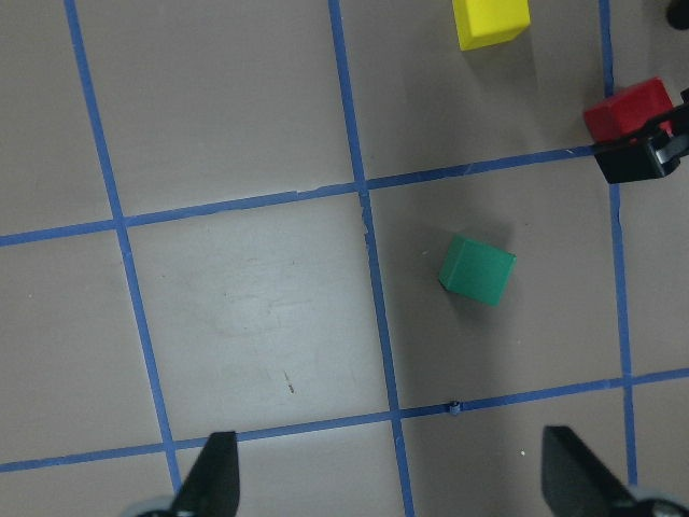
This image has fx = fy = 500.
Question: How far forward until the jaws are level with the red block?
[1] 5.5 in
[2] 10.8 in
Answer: [2]

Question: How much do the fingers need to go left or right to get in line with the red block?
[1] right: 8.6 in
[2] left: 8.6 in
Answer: [1]

